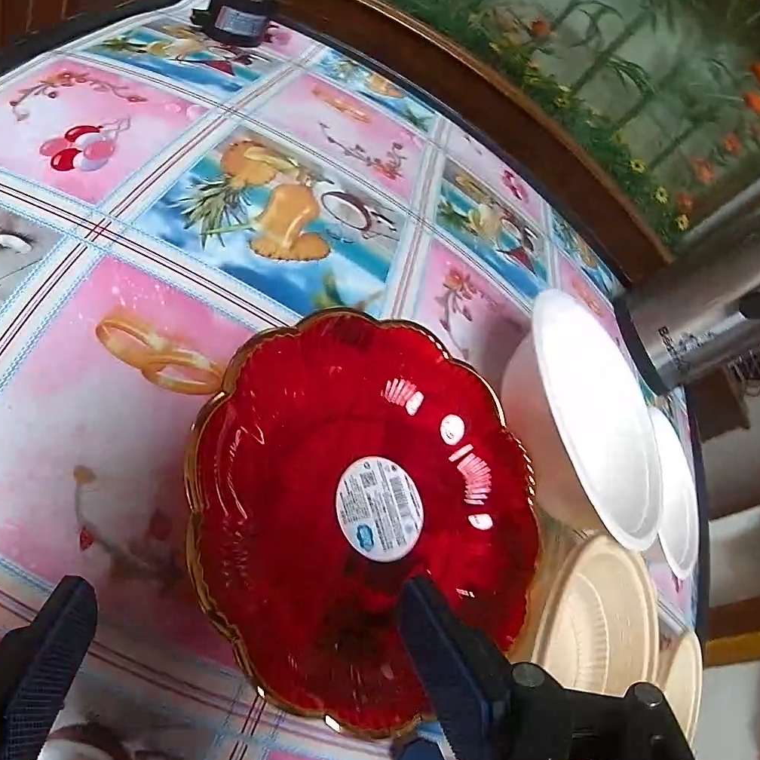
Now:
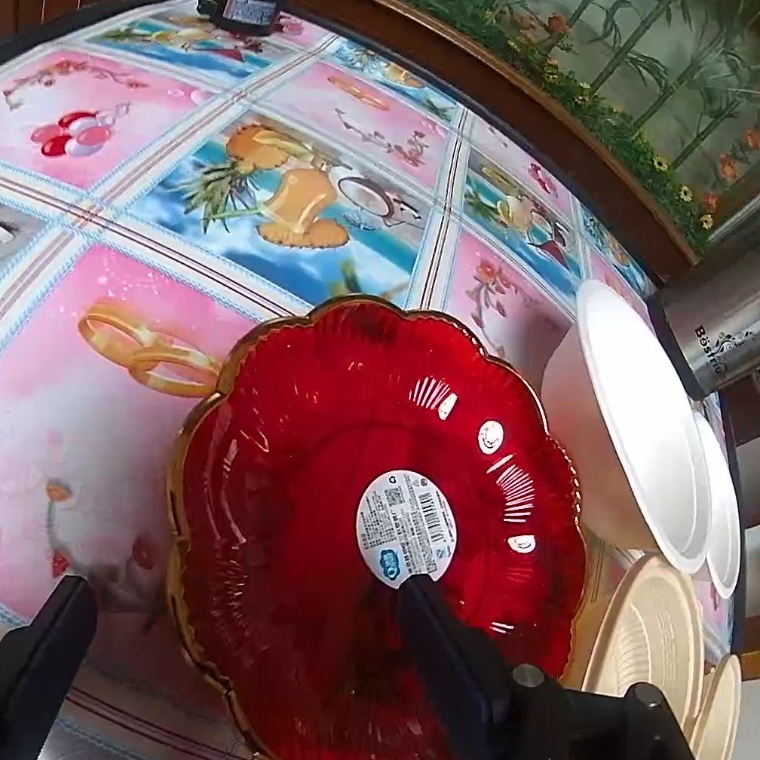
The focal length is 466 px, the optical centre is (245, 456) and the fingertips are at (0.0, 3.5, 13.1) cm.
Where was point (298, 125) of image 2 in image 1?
[284, 140]
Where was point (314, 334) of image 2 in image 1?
[301, 342]
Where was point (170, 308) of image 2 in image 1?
[175, 316]
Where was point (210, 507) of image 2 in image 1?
[219, 488]
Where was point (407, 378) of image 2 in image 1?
[380, 379]
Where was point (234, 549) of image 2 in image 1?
[239, 523]
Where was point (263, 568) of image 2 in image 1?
[262, 538]
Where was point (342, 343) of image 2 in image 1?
[325, 350]
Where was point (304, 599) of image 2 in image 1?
[296, 565]
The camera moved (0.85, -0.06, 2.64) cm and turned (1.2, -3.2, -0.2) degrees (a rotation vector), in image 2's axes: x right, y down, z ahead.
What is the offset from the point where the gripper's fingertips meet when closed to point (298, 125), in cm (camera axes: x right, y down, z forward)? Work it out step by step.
Match in image 1: (284, 140)
Lens distortion: too large to triangulate
Depth ≈ 22.7 cm
Right of the camera ≈ 3.2 cm
Down from the camera ≈ -19.9 cm
Offset = (right, down, depth) - fingertips = (3.2, -19.9, 22.7) - (0.0, 3.5, 13.1) = (3.2, -23.4, 9.6) cm
Between the fingers? no
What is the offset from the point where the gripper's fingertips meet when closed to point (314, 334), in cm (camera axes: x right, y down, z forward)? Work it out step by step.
Match in image 1: (301, 342)
Lens distortion: small
With the camera's turn undone = (301, 342) rotated by (-1.2, 3.2, 0.2) degrees = (328, 352)
Shift in y = 352 - 334 = 18 px
Pixels from centre = 352 - 456 = -104 px
Depth = (focal length · move down - pixels from centre · move ahead) / shift = (466 · (-0.06) - (-104) · 2.64) / 18 = (-27.96 - (-274.56)) / 18 = 246.6 / 18 = 13.7 cm
Right of the camera = (x - centre x) · depth / focal length = (314 - 245) · 13.7 / 466 = 2.0 cm
Down from the camera = (y - centre y) · depth / focal length = (334 - 456) · 13.7 / 466 = -3.6 cm
Offset = (right, down, depth) - fingertips = (2.0, -3.6, 13.7) - (0.0, 3.5, 13.1) = (2.0, -7.1, 0.6) cm
Between the fingers? no
